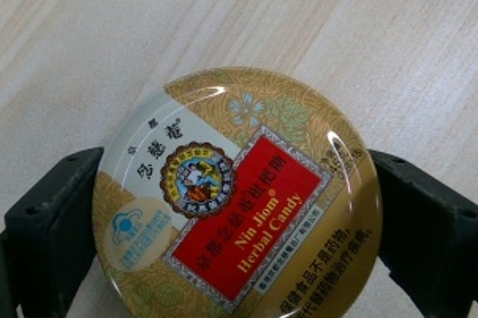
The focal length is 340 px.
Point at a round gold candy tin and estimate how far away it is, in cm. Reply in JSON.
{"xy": [238, 209], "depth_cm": 8.2}
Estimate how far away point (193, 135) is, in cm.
8.4
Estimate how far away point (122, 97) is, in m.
0.11
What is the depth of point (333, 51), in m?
0.11
